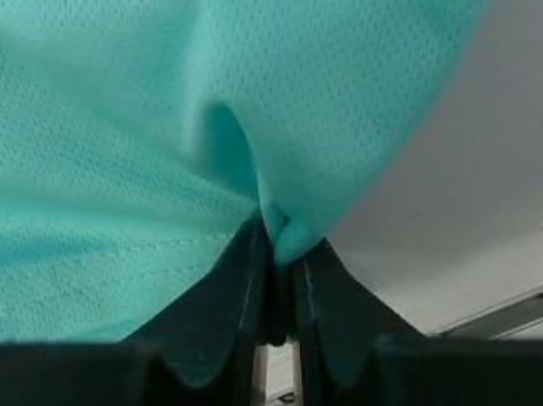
Point [307, 318] or point [175, 270], farther from camera?

Out of point [307, 318] and point [175, 270], the one further from the camera is point [175, 270].

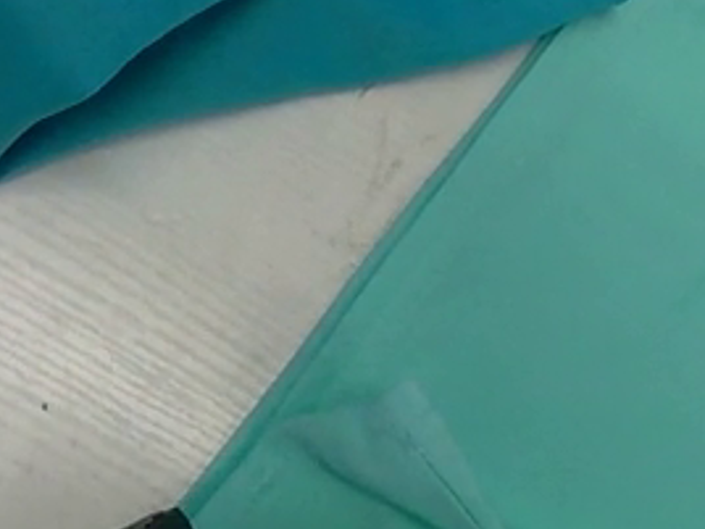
Point [537, 114] or point [217, 522], farther from camera?

Out of point [537, 114] and point [217, 522], the one further from the camera is point [537, 114].

